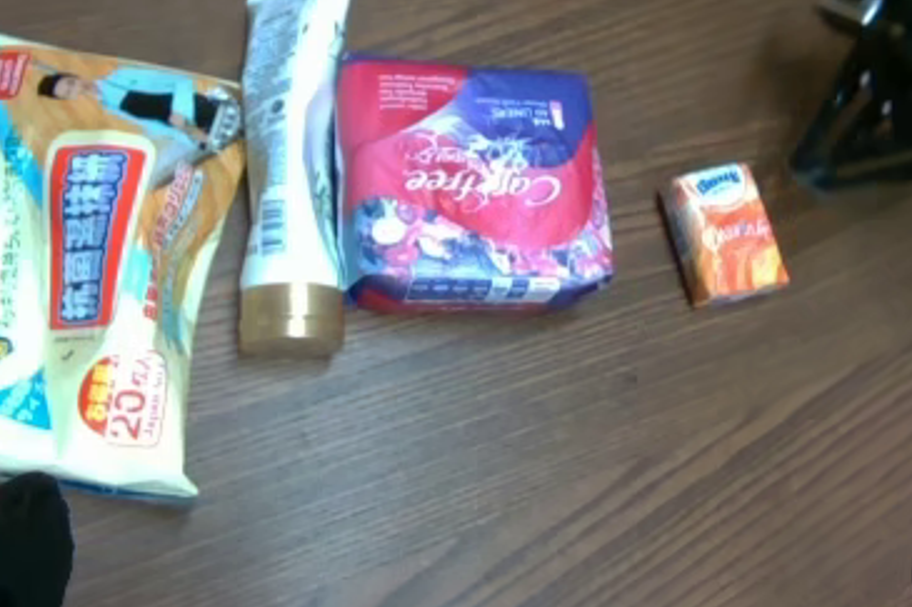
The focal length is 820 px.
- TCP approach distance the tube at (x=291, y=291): 0.239m.
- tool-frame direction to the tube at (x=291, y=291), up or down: Down.
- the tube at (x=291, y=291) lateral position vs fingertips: 0.083m left.
